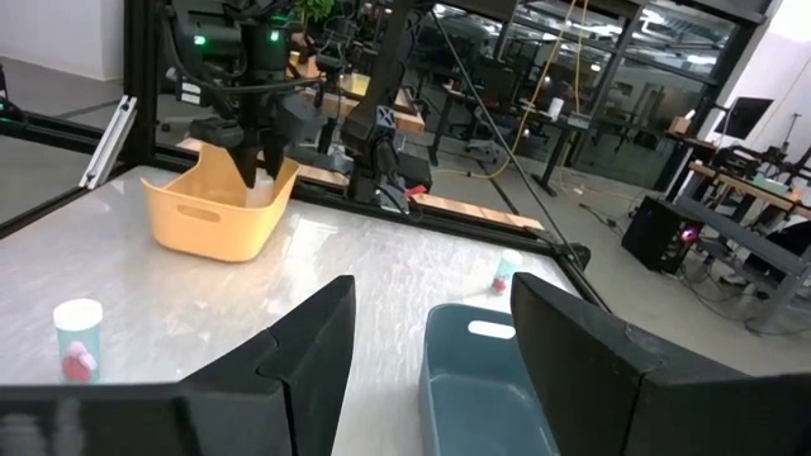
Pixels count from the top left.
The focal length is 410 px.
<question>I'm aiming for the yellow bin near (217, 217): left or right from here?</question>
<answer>left</answer>
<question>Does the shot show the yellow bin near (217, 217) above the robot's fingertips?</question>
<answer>yes</answer>
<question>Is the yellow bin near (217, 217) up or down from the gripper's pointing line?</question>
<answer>down</answer>
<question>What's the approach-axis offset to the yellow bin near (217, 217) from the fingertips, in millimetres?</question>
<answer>approx. 319 mm</answer>
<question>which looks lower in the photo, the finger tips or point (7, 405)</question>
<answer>point (7, 405)</answer>
